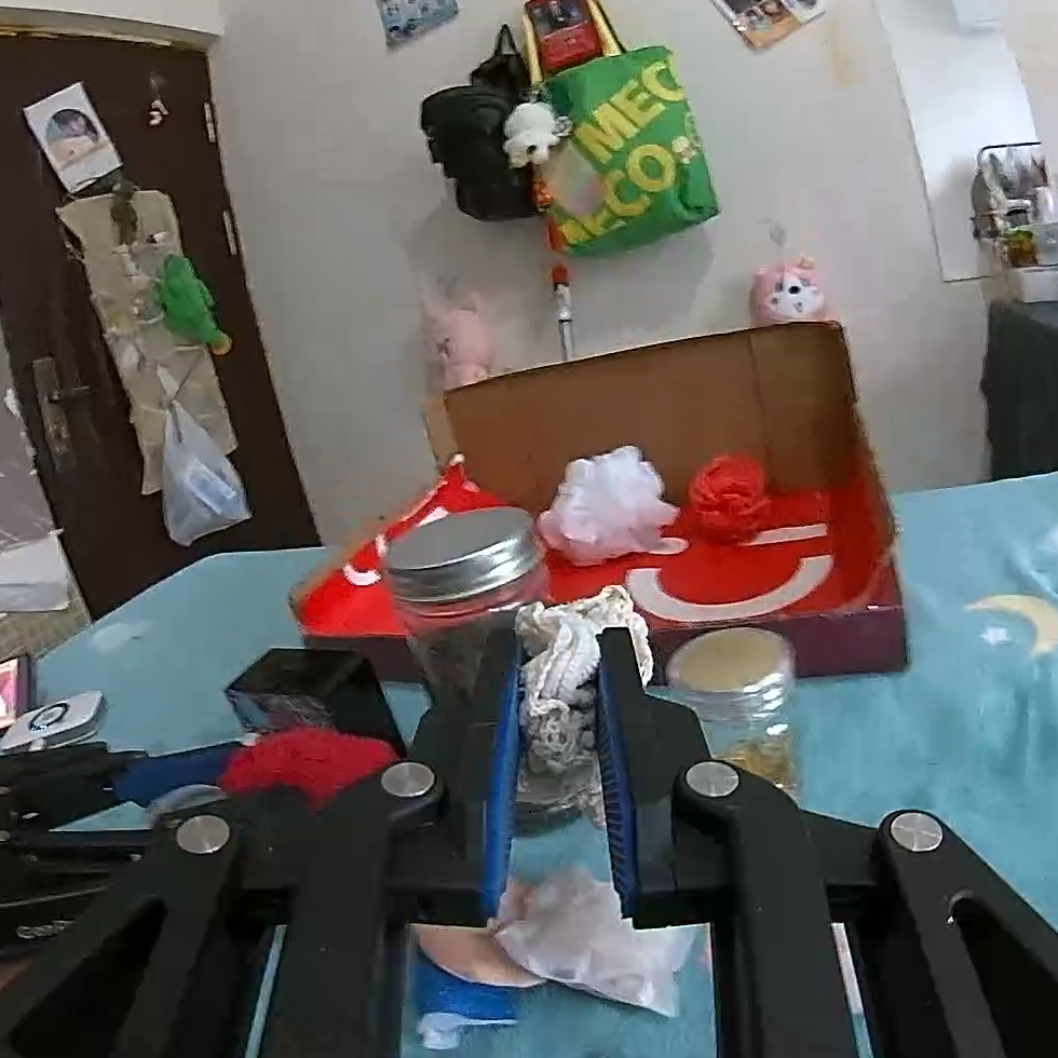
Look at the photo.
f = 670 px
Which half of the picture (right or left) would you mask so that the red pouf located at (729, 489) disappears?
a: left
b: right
b
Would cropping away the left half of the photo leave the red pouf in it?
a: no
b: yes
b
